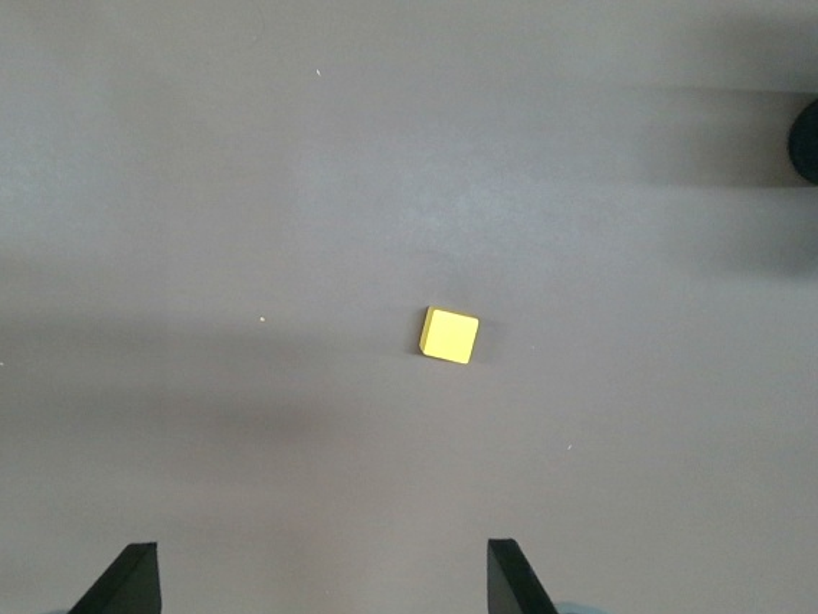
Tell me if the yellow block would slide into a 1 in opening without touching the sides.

No

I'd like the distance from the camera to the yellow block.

23 in

